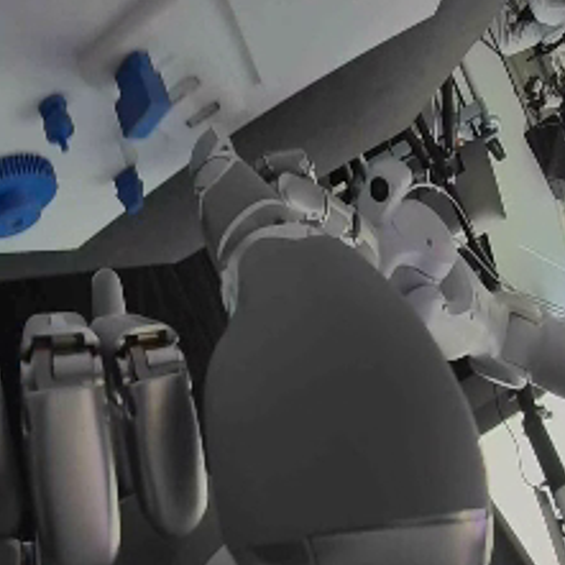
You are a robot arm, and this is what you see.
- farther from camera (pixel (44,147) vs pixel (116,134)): pixel (116,134)
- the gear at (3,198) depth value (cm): 13.5
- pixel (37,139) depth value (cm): 13.4
